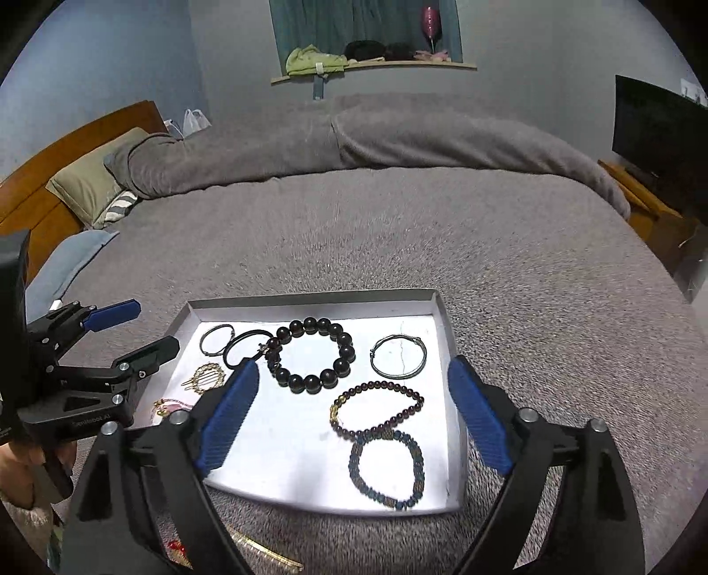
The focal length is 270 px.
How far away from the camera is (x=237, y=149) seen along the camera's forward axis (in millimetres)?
734

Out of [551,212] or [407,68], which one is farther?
[407,68]

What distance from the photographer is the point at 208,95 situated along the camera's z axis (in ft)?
5.739

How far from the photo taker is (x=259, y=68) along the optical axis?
160.4cm

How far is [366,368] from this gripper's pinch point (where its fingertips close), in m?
0.113

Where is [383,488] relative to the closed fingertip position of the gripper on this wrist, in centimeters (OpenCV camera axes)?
(2.2, 10.4, 2.5)

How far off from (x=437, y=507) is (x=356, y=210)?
0.442 m

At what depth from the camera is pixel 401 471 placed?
0.163 meters

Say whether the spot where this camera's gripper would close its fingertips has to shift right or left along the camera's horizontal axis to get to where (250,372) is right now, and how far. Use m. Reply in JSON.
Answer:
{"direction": "left", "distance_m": 0.043}

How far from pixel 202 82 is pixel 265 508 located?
281.1 centimetres

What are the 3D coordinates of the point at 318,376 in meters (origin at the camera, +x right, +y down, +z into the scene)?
(-0.029, 0.078, 0.237)

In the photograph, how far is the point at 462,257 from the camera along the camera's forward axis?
1.079 ft

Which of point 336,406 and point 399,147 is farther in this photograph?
point 399,147

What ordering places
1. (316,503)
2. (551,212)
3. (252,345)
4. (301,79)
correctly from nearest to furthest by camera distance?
1. (316,503)
2. (252,345)
3. (551,212)
4. (301,79)

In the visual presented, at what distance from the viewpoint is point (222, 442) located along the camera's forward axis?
7.3cm

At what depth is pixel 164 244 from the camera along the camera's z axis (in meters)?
0.527

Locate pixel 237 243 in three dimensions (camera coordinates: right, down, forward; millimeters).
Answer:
(-203, -85, 458)

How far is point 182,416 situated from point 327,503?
0.144 meters

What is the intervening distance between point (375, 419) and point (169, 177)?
3.521ft

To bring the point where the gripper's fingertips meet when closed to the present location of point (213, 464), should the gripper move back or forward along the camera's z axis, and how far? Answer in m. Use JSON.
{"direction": "back", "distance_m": 0.066}

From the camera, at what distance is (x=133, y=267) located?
0.481m

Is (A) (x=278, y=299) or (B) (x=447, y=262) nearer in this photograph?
(A) (x=278, y=299)

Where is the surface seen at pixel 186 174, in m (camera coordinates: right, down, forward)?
(-0.580, -0.412, 0.777)

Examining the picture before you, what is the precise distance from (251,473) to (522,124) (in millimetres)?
944

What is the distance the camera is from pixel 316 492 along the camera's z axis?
15.8 cm

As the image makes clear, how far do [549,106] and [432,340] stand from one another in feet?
8.252

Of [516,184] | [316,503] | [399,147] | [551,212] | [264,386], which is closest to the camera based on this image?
[316,503]
